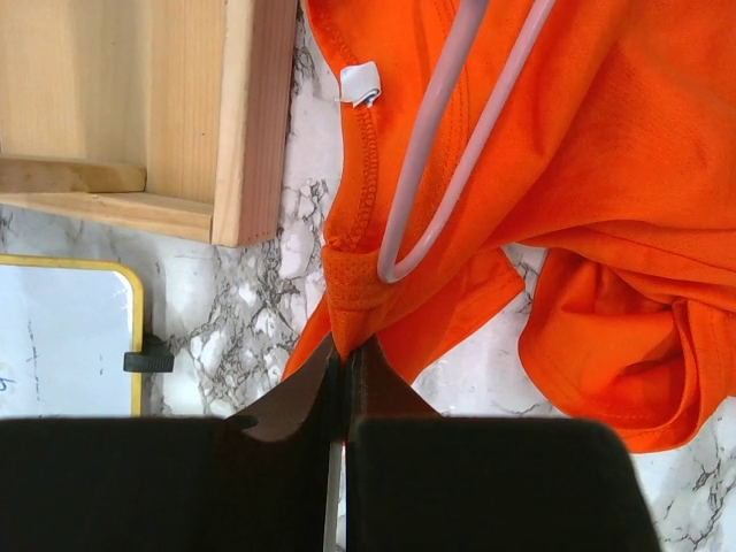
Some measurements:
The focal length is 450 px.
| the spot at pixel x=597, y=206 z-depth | 19.9 cm |
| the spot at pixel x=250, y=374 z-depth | 32.3 cm |
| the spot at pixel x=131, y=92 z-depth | 29.3 cm |
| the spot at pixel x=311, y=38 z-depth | 26.4 cm |
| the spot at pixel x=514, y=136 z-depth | 17.8 cm |
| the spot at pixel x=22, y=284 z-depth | 27.7 cm |
